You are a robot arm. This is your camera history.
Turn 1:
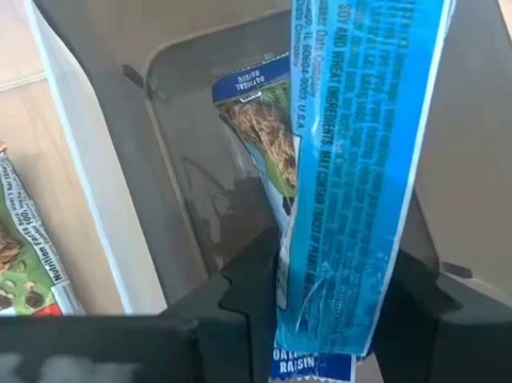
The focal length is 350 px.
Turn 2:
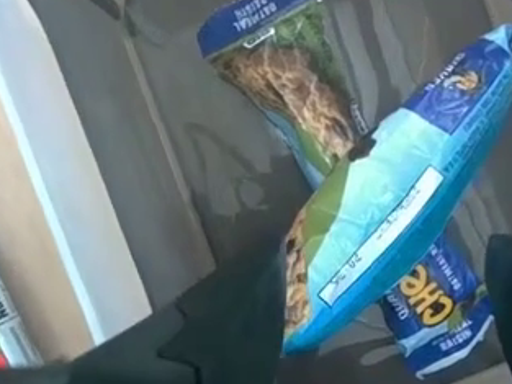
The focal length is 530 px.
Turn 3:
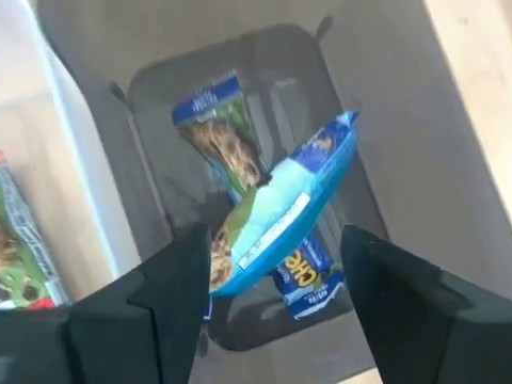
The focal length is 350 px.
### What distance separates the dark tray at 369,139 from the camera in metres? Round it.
0.20

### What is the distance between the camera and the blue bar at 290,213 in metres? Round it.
0.16

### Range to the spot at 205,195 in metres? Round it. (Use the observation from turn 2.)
0.18

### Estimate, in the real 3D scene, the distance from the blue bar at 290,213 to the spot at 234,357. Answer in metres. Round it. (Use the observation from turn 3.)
0.09

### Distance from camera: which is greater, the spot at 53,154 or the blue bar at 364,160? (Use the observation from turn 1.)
spot at 53,154

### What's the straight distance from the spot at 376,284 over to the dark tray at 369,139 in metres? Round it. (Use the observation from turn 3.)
0.13

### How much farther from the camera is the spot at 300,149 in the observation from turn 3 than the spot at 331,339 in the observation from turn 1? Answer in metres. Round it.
0.10

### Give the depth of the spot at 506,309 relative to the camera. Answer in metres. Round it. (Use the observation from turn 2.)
0.09

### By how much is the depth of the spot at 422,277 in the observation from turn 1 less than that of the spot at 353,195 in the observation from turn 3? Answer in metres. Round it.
0.14

